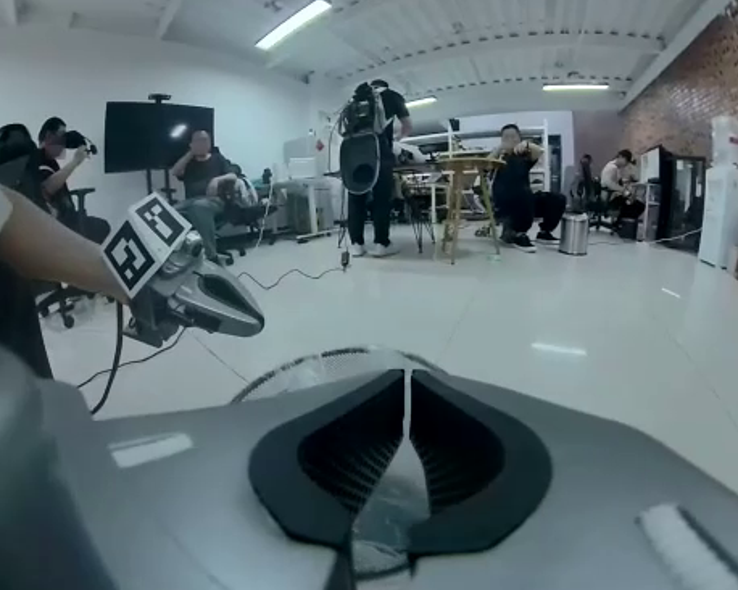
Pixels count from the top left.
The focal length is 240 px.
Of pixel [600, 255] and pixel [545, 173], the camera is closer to pixel [600, 255].
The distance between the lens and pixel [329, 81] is 12.0 feet.
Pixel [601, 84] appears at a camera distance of 6.4 feet.
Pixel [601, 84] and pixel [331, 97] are 16.4 feet apart.
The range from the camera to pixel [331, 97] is 12.5 feet.
